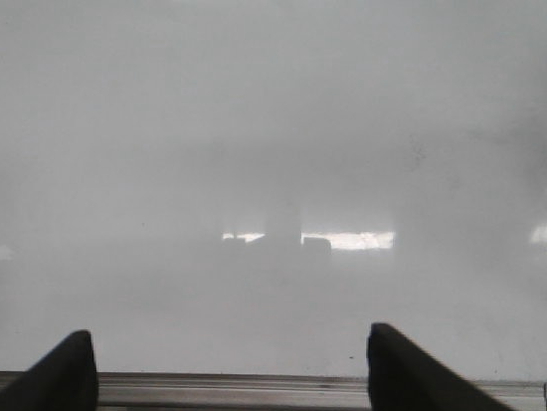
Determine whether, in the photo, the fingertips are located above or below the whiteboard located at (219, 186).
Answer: below
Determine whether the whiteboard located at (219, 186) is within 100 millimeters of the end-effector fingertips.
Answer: no
